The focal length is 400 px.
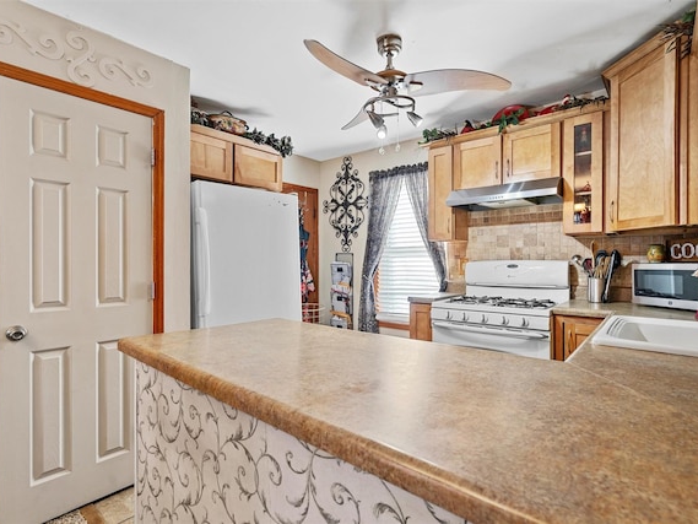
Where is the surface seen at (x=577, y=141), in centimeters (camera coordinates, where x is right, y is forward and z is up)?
(160, 273, 84)

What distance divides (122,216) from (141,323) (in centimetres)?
60

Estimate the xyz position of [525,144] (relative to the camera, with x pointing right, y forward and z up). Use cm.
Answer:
(134, 297, 89)

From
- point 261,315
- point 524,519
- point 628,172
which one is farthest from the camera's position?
point 261,315

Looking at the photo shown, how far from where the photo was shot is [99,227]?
6.94 ft

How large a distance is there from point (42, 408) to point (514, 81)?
3.32 m

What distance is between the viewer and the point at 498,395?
1.98 ft

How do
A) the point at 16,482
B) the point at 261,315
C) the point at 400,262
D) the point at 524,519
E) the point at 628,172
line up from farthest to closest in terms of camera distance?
1. the point at 400,262
2. the point at 261,315
3. the point at 628,172
4. the point at 16,482
5. the point at 524,519

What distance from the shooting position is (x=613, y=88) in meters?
2.41

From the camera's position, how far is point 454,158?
3.35 metres

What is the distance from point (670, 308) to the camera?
2291 mm

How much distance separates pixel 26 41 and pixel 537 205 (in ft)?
11.0

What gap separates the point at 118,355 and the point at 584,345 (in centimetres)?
220

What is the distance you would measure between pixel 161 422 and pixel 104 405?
1.44m

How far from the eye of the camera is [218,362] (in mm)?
816

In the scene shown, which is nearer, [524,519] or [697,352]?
[524,519]

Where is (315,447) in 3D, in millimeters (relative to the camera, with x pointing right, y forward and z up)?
(-44, 540, -251)

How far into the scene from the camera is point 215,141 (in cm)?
293

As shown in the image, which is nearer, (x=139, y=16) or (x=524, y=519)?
(x=524, y=519)

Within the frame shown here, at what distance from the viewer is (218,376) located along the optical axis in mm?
723

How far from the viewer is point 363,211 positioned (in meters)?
4.36

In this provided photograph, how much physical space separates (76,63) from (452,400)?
2407 mm

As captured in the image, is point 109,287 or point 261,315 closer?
point 109,287
